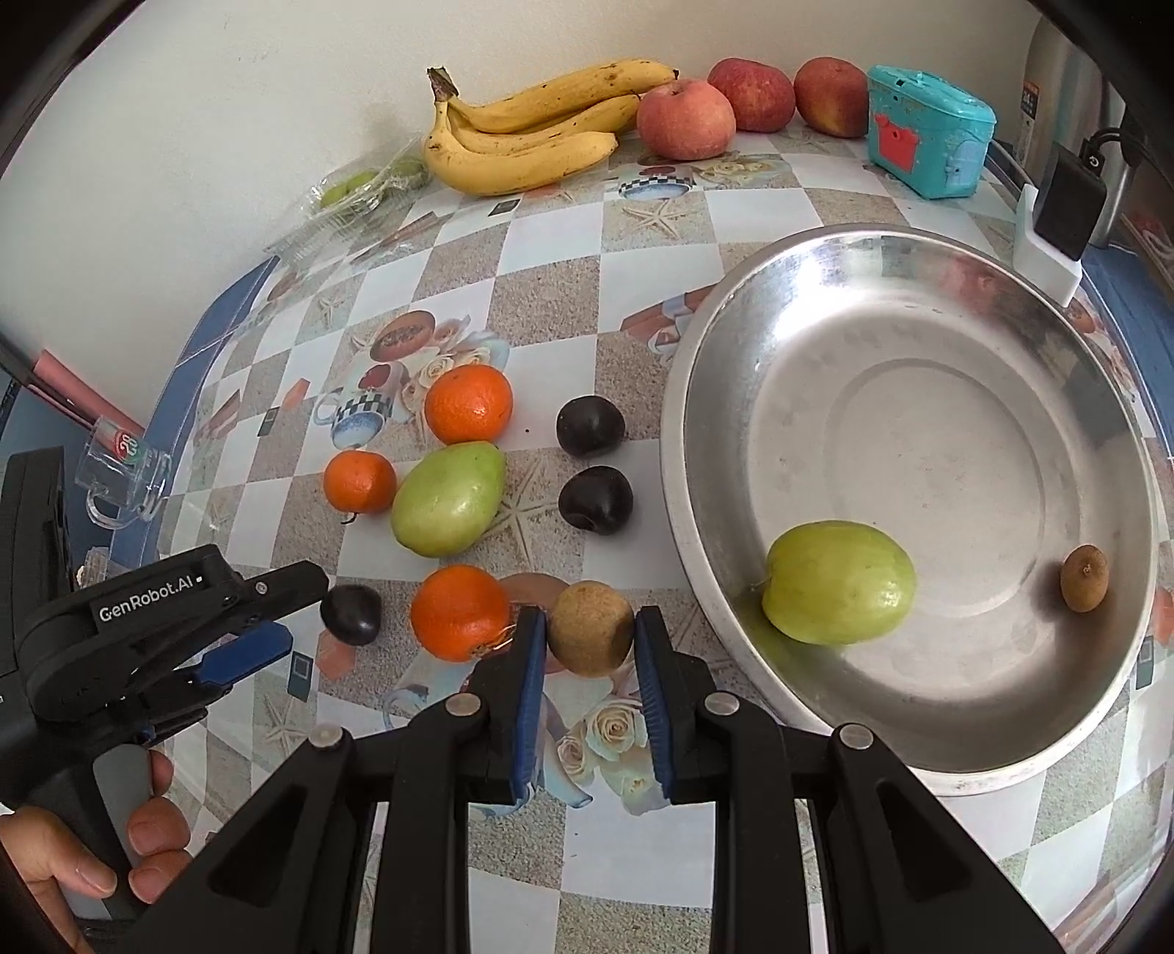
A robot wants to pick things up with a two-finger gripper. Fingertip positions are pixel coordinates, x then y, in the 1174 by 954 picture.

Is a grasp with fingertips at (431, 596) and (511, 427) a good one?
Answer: Yes

